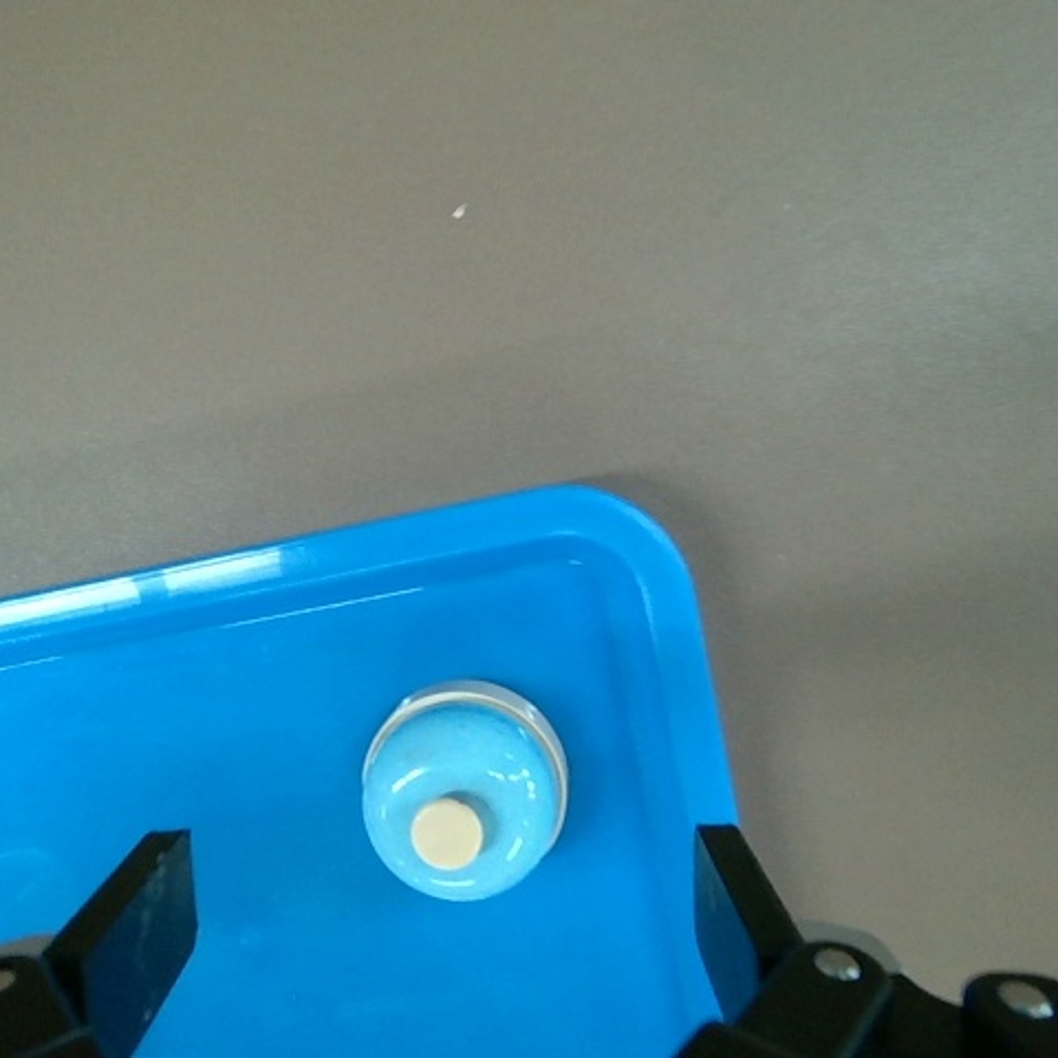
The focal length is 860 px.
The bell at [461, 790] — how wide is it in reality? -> 6.1 centimetres.
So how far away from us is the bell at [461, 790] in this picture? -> 23.8 centimetres.
